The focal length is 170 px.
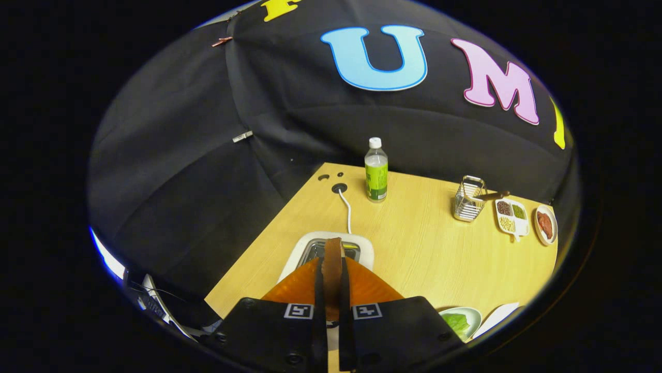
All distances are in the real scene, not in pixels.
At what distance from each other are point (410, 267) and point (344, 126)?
0.548 metres

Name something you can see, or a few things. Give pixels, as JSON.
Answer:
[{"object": "pale tray", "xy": [475, 312]}, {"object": "divided dish", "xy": [511, 216]}, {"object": "white plate", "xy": [499, 315]}, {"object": "small plate", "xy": [546, 224]}]

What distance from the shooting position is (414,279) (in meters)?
0.281

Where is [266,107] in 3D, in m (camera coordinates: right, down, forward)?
(-0.311, -0.438, 0.618)

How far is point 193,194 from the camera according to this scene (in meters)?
0.516

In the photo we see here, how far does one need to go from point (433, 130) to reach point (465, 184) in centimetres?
21.5

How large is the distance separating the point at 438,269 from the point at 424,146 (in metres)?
0.429

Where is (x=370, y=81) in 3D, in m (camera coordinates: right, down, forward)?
(0.105, -0.396, 0.405)

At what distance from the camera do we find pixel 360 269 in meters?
0.115

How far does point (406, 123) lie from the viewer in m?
0.463

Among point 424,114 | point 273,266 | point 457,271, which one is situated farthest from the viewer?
point 424,114

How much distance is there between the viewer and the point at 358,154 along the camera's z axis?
0.637 meters

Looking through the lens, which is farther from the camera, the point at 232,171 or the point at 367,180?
the point at 232,171

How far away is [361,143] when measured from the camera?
1.950 feet

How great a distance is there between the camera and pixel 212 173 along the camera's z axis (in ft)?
1.923

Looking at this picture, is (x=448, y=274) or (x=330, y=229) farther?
(x=330, y=229)

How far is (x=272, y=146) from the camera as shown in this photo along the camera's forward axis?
75.3cm

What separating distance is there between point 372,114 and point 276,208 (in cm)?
74.5
